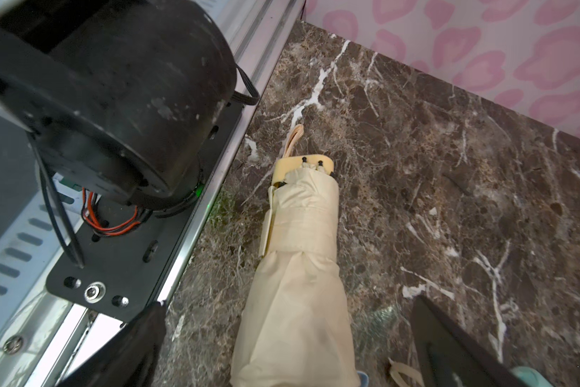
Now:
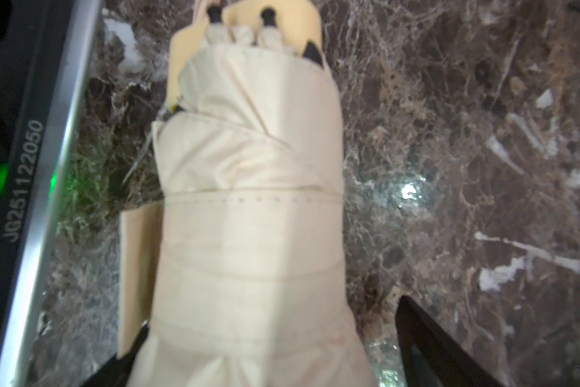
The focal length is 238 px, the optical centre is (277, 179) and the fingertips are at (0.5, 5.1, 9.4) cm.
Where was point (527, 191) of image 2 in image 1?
[426, 252]
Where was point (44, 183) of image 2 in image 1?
[208, 197]
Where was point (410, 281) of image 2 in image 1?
[368, 283]
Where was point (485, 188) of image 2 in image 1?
[405, 245]
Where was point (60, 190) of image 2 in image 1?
[213, 202]
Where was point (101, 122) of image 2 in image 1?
[236, 178]
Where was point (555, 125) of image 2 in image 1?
[438, 224]
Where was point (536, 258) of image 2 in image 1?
[431, 287]
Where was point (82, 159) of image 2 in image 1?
[225, 191]
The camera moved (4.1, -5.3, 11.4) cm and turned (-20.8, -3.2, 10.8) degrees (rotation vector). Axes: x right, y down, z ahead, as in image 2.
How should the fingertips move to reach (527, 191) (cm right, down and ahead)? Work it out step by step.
Match in image 1: (426, 252)
Lens distortion: small
With the camera's turn undone = (426, 252) rotated by (20.8, 3.2, -10.8) degrees = (445, 134)
Shift in x = 445 - 527 = -82 px
Pixels from centre = 445 - 277 = 168 px
Depth = (focal length × move right - pixels from centre × move ahead) / shift = (238 × 4.1 - 168 × 11.4) / (-82) = (975.8 - 1915.2) / (-82) = -939.4 / (-82) = 11.5 cm
Right of the camera = (x - centre x) × depth / focal length = (527 - 277) × 11.5 / 238 = 12.1 cm
Down from the camera = (y - centre y) × depth / focal length = (191 - 179) × 11.5 / 238 = 0.6 cm
Offset = (right, down, depth) - fingertips = (12.1, 0.6, 11.5) - (0.5, 5.1, 9.4) = (11.6, -4.5, 2.1) cm
Between the fingers? no
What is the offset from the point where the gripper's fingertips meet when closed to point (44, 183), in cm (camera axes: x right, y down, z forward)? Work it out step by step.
Match in image 1: (208, 197)
Lens distortion: small
With the camera's turn undone = (208, 197) rotated by (20.8, 3.2, -10.8) degrees = (217, 121)
Shift in x = 217 - 44 = 173 px
Pixels from centre = 217 - 277 = -60 px
Depth = (focal length × move right - pixels from centre × move ahead) / shift = (238 × 4.1 - (-60) × 11.4) / 173 = (975.8 - (-684)) / 173 = 1659.8 / 173 = 9.6 cm
Right of the camera = (x - centre x) × depth / focal length = (44 - 277) × 9.6 / 238 = -9.4 cm
Down from the camera = (y - centre y) × depth / focal length = (183 - 179) × 9.6 / 238 = 0.2 cm
Offset = (right, down, depth) - fingertips = (-9.4, 0.2, 9.6) - (0.5, 5.1, 9.4) = (-9.9, -4.9, 0.2) cm
Between the fingers? no
